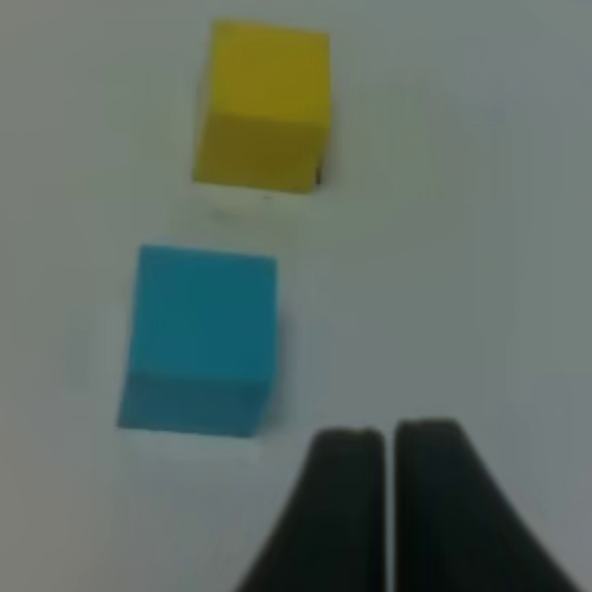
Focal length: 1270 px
Give the depth of the yellow cube at 268,78 relative to the camera.
412 millimetres

Edge to edge, how wide is the blue cube at 201,325?
40 millimetres

What would you say the width of the yellow cube at 268,78 is?
42 millimetres

How far away does the blue cube at 201,325 sit from the point where this was shot?
356 millimetres

